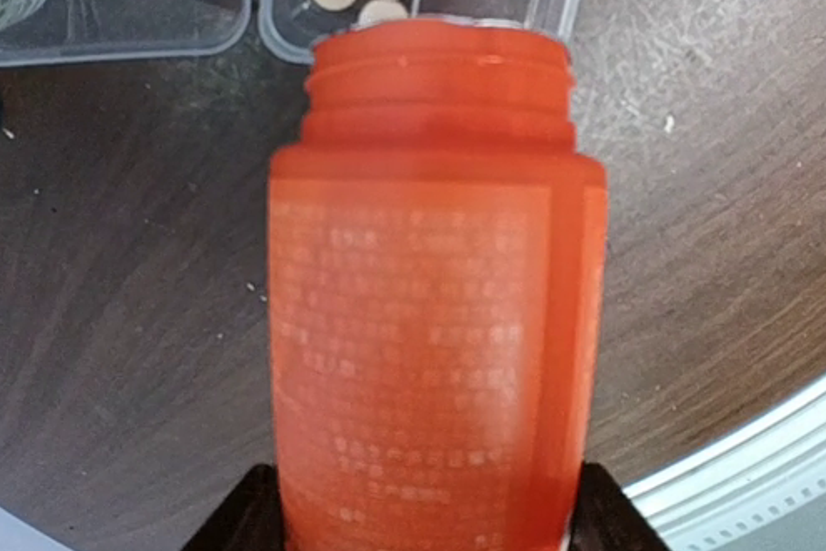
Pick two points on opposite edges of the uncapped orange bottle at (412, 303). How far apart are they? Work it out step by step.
True size ≈ 4.6 cm
Edge pixels: (269, 303), (599, 303)
Size in pixels = 599 - 269 = 330 px
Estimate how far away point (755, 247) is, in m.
0.157
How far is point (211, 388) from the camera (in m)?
0.202
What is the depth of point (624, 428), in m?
0.207
